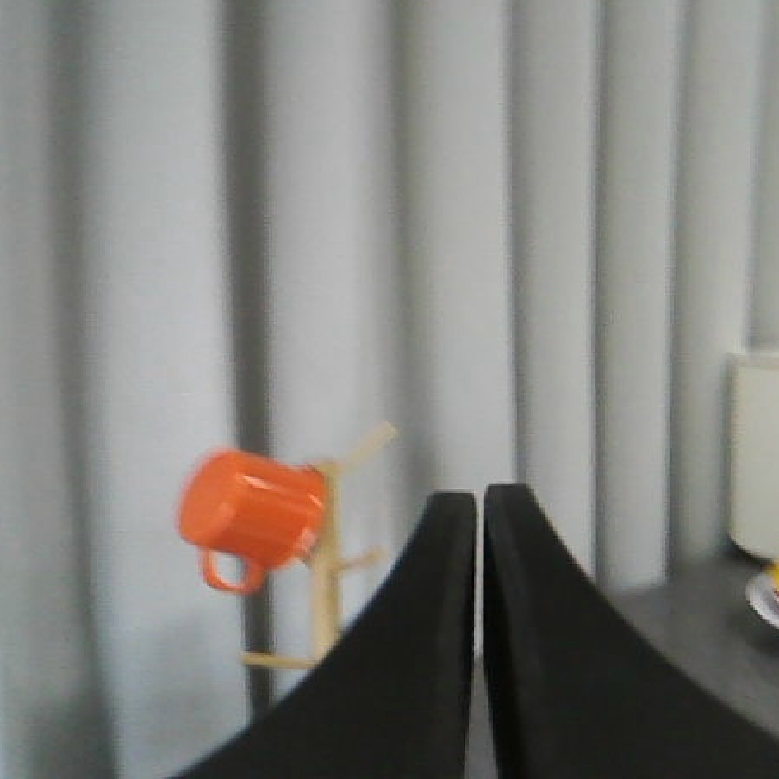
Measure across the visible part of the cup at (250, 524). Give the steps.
True span ≈ 8.6 cm
Endpoints: (182, 508), (314, 540)
Apparent span = √((314 - 182)² + (540 - 508)²) = 136 px
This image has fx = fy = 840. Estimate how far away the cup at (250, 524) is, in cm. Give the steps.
Depth = focal length × true span / apparent span = 840 × 8.6 / 136 = 53.1 cm
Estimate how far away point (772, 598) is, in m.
0.861
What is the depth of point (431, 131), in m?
0.762
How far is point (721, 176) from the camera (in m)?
0.979
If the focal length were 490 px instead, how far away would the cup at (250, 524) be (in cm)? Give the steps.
Depth = focal length × true span / apparent span = 490 × 8.6 / 136 = 31.0 cm
